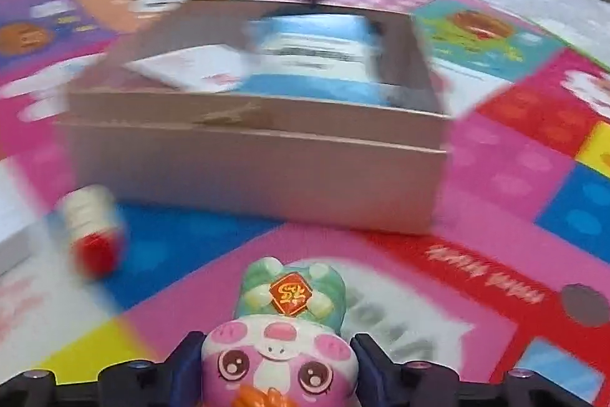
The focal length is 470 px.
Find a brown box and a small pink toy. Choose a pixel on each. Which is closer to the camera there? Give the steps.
Brown box: at (271, 156), depth ≈ 20.9 cm
Small pink toy: at (278, 379), depth ≈ 10.6 cm
Depths: 10.6 < 20.9
Closer: small pink toy
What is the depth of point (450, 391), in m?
0.083
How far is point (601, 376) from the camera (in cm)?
15.0
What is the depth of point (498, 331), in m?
0.174
